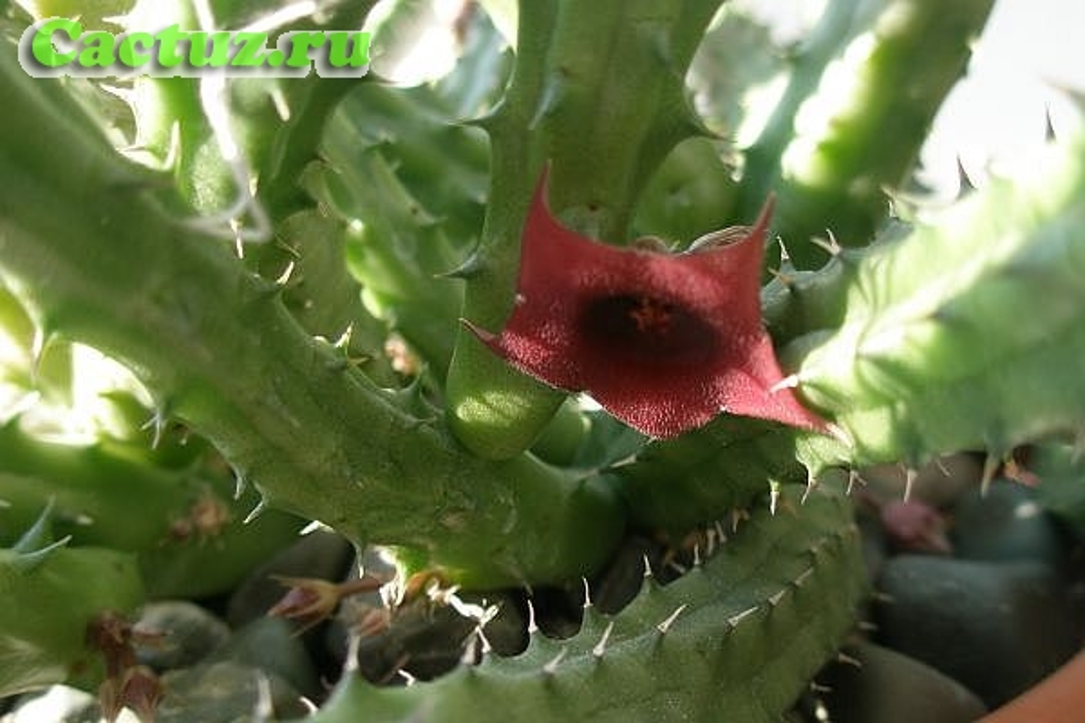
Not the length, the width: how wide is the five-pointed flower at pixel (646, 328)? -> 33 mm
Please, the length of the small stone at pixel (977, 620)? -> 28 mm
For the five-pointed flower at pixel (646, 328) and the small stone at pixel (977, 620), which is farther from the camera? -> The small stone
